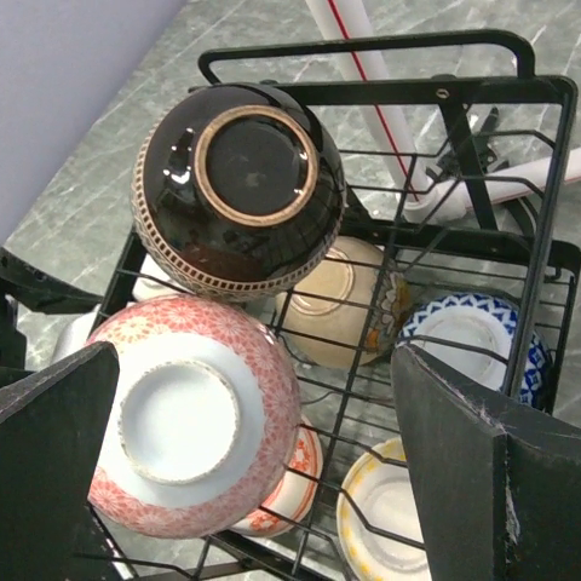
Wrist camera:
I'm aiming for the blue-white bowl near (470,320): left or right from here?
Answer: right
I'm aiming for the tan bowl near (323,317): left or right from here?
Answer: right
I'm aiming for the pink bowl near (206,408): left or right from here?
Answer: left
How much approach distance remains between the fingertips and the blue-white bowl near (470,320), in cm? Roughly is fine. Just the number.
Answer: 14
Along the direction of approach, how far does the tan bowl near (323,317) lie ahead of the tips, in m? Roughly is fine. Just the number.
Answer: 0.16
